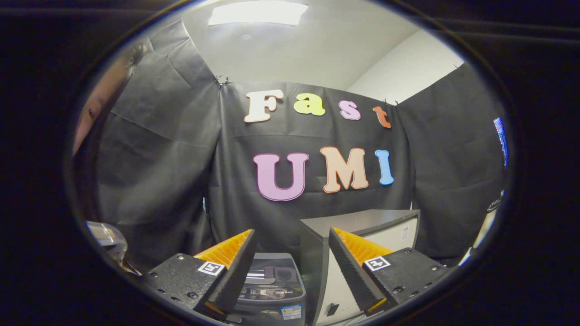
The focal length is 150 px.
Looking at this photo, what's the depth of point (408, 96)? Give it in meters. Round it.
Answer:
1.13 m
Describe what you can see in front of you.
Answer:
I'm looking through a round fisheye view at black cloth hung like a curtain, with colourful letters on it spelling 'Fast UMI'. Below the letters are a grey box-shaped cabinet and a dark bin holding some items. My two gripper fingers, with orange inner surfaces and small black-and-white markers, reach in from the bottom.
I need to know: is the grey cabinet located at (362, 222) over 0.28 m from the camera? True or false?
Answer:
true
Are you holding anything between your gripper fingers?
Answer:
No, the fingers are open and empty.
